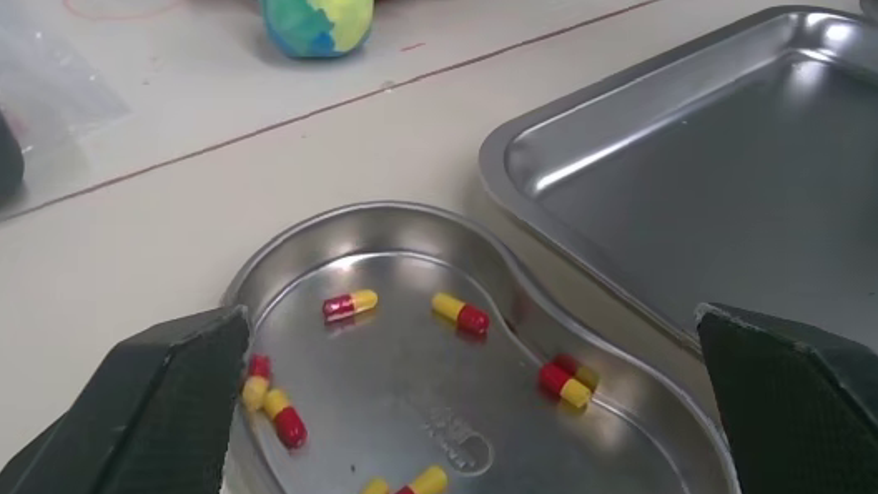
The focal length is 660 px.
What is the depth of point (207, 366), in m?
0.084
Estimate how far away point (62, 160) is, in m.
0.305
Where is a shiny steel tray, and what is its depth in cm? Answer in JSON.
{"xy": [554, 491], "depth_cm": 19.1}
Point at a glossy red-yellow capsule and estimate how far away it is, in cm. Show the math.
Pixel: (291, 431)
Endpoints: (270, 392), (299, 446)
Size in the image = √((299 - 270)² + (446 - 392)²) = 61 px
Actual size ≈ 2.0 cm
Distance = focal length · actual size / size in the image = 660 · 2.0 / 61 = 21.6 cm
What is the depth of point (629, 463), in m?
0.196
